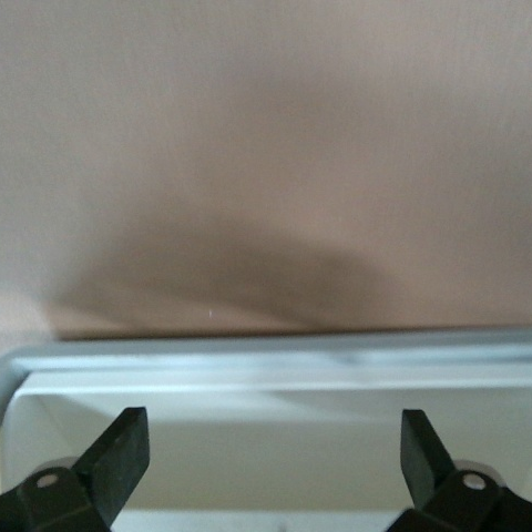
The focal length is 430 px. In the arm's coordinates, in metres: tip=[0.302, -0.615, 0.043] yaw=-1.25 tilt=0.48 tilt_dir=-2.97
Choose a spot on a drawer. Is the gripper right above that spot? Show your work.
Drawer: at (276, 353)
Going straight down, the gripper lands at: (282, 379)
Gap right in the picture ≈ -0.004 m
Gap up in the picture ≈ 0.004 m
Picture right, in the arm's axes = (cos(yaw), sin(yaw)) = (cos(-1.25), sin(-1.25)) = (0.315, -0.949)
Picture up, in the arm's axes = (-sin(yaw), cos(yaw)) = (0.949, 0.315)
Move = gap right × picture right + gap up × picture up = -0.004 × (0.315, -0.949) + 0.004 × (0.949, 0.315) = (0.003, 0.005) m
Goal = tip + move = (0.302, -0.615) + (0.003, 0.005) = (0.305, -0.610) m
Length of the move = √(0.003² + 0.005²) = 0.006 m
Lined up (within 0.02 m)? 0.006 < 0.02, so yes
